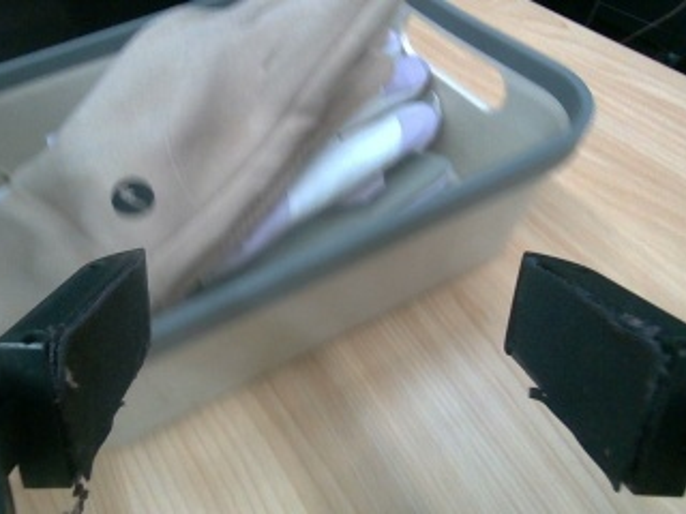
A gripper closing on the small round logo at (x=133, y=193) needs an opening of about 1.7 cm.
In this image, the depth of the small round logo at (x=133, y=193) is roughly 18.6 cm.
